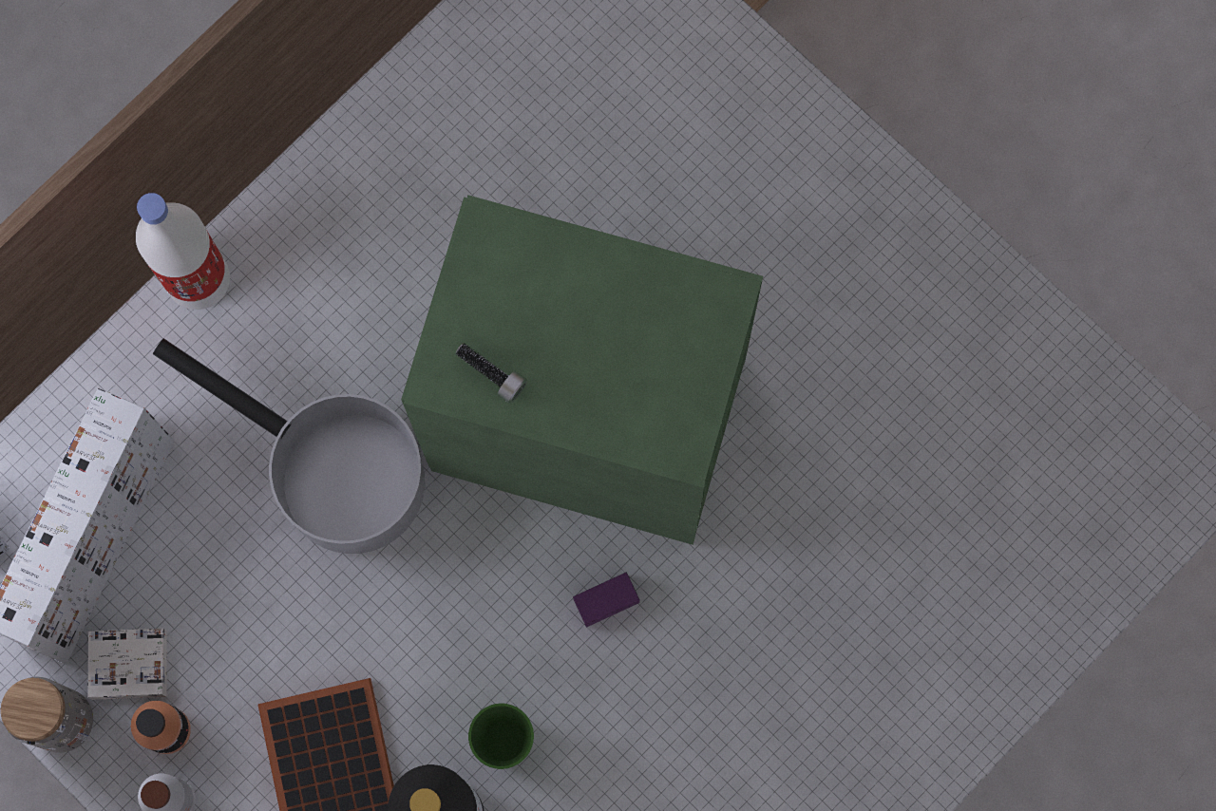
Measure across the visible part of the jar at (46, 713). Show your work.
Actual size ≈ 7.0 cm
Edge pixels: (36, 746), (57, 683)
Size in pixels = √((57 − 36)² + (746 − 683)²) = 66 px
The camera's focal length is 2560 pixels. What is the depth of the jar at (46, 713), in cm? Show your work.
Distance = focal length × actual size / size in pixels = 2560 × 7.0 / 66 = 271.5 cm
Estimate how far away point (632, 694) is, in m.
2.89
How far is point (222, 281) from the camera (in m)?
2.96
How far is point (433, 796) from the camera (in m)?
2.56
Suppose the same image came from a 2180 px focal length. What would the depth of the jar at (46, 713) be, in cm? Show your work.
Distance = focal length × actual size / size in pixels = 2180 × 7.0 / 66 = 231.2 cm
